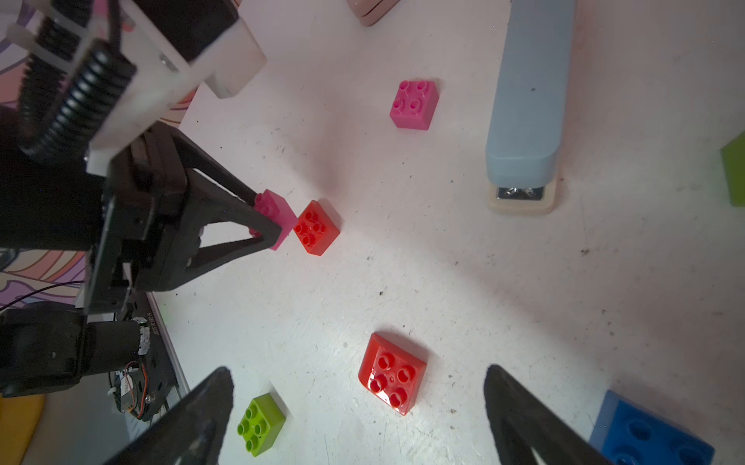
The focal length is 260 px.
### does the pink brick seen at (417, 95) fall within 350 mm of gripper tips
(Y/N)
Y

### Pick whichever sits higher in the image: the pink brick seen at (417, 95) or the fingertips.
the pink brick seen at (417, 95)

